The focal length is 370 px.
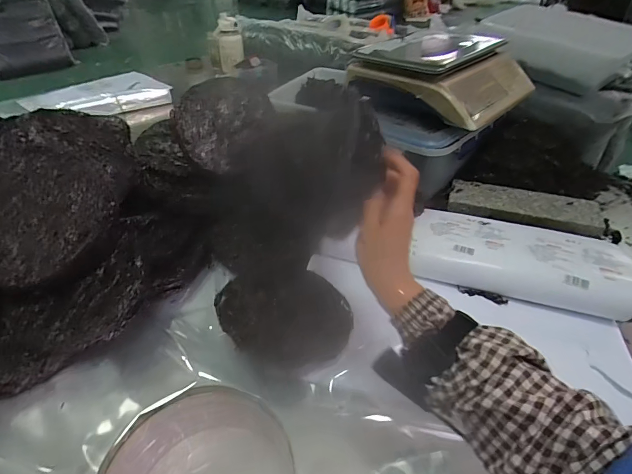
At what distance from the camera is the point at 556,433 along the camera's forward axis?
282mm

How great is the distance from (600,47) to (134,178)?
116.0 cm

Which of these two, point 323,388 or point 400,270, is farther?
point 323,388

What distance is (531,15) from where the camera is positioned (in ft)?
3.53

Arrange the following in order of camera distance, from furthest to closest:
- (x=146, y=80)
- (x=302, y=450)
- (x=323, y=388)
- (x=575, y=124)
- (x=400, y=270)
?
(x=146, y=80)
(x=575, y=124)
(x=323, y=388)
(x=302, y=450)
(x=400, y=270)

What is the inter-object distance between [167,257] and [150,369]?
0.580ft

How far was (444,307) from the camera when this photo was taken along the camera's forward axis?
0.36 m

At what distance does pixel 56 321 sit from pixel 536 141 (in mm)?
1022

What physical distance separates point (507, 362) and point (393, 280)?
0.398 ft

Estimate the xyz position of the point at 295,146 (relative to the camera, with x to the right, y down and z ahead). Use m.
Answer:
(-0.040, -0.178, 0.732)

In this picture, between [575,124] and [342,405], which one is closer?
[342,405]

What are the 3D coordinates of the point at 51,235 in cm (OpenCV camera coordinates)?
(-37.6, -0.2, 53.1)

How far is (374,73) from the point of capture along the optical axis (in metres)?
0.83

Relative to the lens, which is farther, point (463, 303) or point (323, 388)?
point (463, 303)

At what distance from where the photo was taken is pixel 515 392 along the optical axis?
30.5 centimetres

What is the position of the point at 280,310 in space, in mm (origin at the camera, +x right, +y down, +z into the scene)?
(-54, 113, 575)

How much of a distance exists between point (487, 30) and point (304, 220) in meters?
0.96

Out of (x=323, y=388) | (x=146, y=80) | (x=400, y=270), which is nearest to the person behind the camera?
(x=400, y=270)

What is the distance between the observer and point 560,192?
850 millimetres

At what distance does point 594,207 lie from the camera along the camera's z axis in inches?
30.70

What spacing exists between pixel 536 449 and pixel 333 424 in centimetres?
24.3

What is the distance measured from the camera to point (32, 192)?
54.7 cm

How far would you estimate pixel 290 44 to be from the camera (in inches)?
58.61
